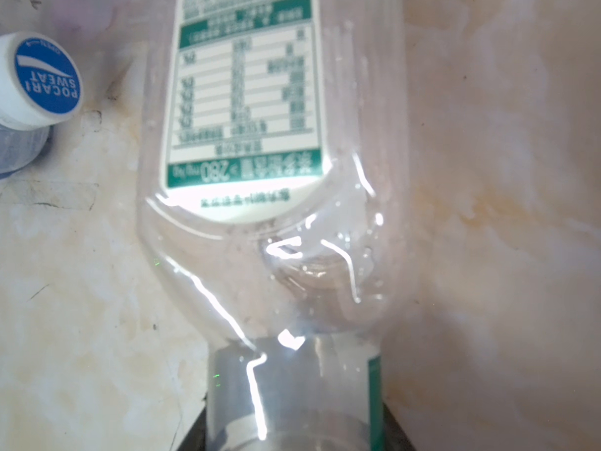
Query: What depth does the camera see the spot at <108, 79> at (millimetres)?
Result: about 158 millimetres
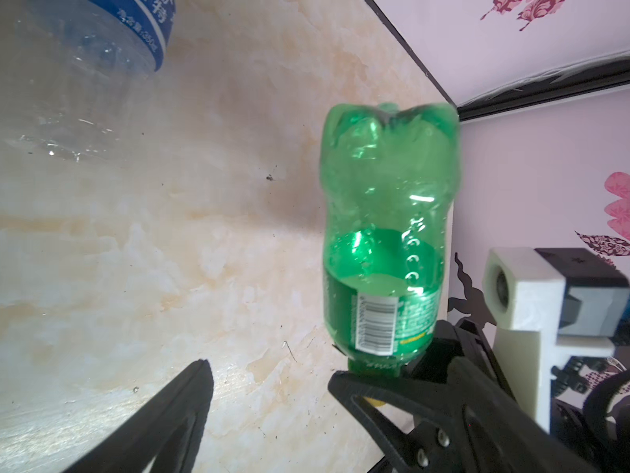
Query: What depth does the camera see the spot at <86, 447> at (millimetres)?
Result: about 201 millimetres
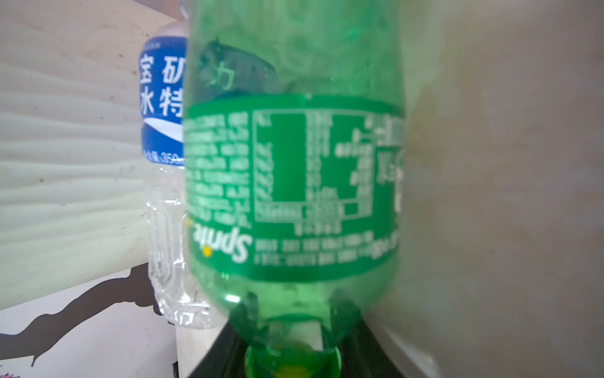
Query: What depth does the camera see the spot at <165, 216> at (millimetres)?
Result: about 95 millimetres
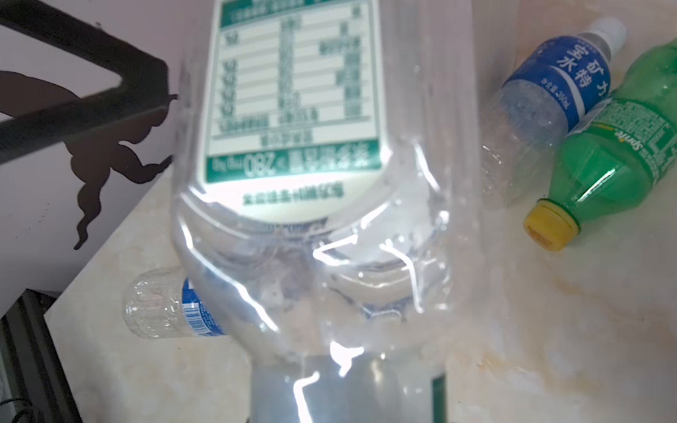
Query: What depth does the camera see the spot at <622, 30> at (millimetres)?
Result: about 291 millimetres
